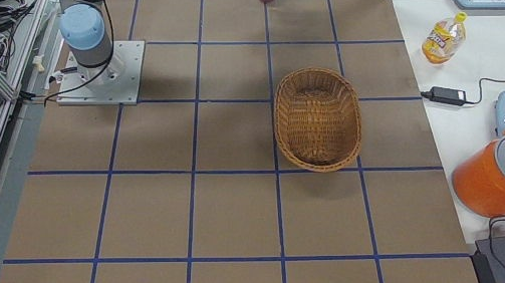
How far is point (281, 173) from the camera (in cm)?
105.8
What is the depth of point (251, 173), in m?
1.059
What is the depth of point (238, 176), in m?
1.056
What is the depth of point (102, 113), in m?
1.158
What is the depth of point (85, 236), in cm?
97.5
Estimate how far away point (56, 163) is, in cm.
107.6
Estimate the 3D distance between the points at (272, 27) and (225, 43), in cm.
18.3
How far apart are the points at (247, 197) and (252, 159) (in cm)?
11.4
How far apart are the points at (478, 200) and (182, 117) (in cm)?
87.3
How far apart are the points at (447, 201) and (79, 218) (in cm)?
100.2
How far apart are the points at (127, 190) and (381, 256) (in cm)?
69.8
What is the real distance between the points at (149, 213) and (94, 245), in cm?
15.6
